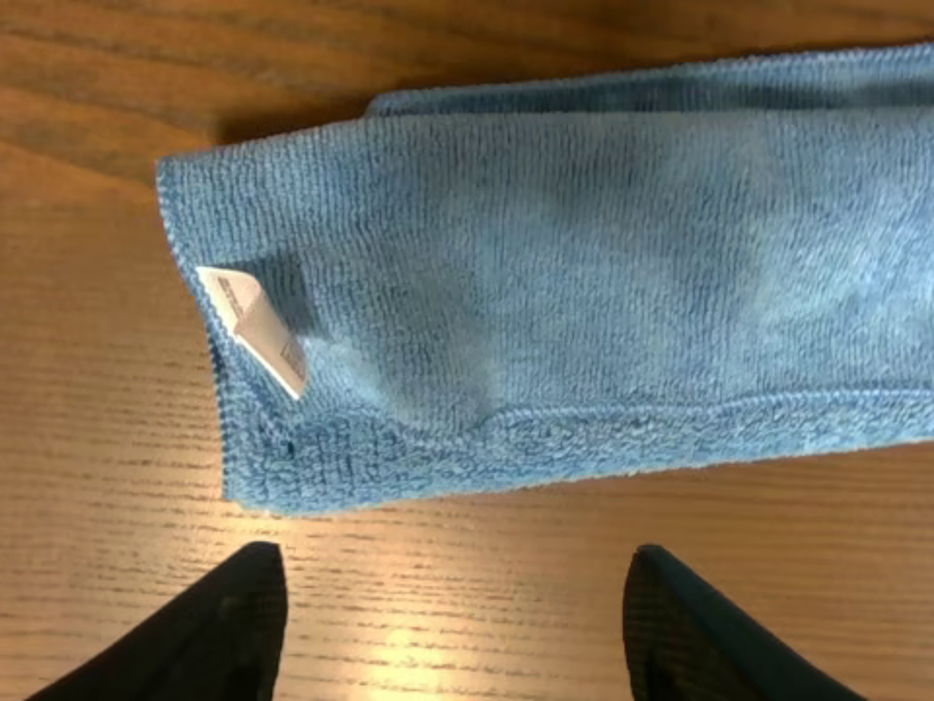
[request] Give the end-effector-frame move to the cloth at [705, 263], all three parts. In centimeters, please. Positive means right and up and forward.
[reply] (6.7, 2.0, 8.7)
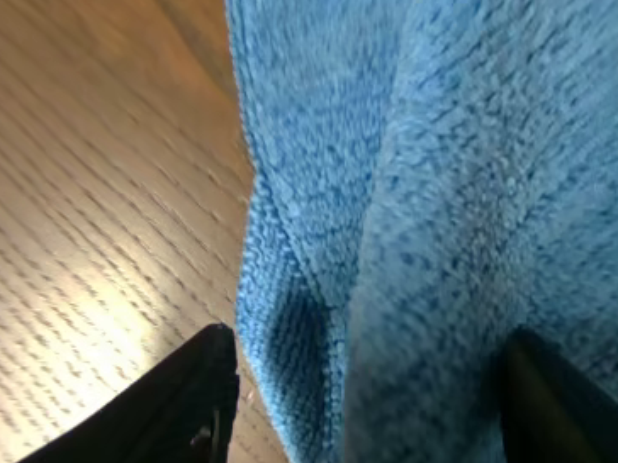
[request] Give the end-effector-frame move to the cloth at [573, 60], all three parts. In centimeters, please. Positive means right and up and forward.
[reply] (4.1, 4.6, 3.8)
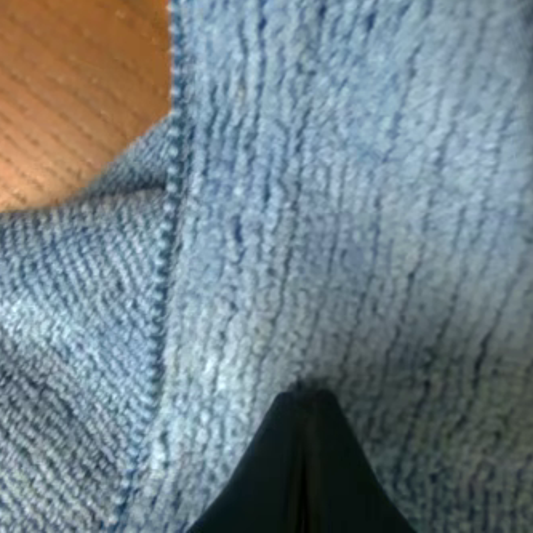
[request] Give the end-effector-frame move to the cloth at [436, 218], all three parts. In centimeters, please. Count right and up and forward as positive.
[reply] (2.4, 3.7, 1.3)
